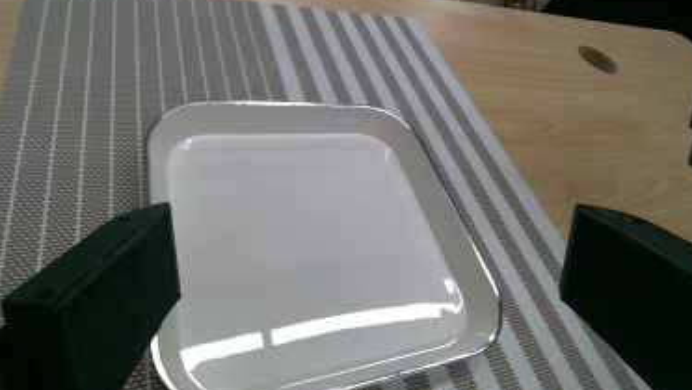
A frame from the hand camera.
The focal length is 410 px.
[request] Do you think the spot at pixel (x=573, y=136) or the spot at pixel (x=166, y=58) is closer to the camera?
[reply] spot at pixel (x=166, y=58)
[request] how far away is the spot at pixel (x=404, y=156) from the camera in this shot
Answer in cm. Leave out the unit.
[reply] 24.7
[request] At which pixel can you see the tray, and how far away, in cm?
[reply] (x=311, y=251), 19.6 centimetres
